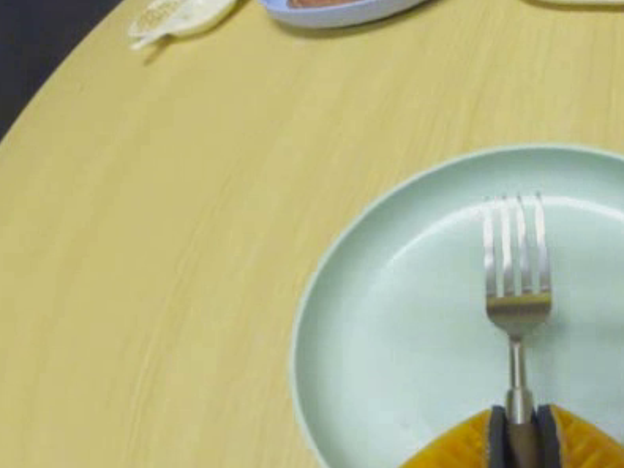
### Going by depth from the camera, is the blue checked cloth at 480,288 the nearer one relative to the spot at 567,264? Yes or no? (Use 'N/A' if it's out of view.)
N/A

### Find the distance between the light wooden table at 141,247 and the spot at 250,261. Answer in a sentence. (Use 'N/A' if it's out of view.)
As the crow flies, the light wooden table at 141,247 to the spot at 250,261 is 9.4 cm.

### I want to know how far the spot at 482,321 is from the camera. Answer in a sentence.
In camera coordinates, the spot at 482,321 has a depth of 20.7 cm.

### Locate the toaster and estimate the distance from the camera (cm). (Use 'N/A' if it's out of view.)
N/A

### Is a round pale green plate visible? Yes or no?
yes

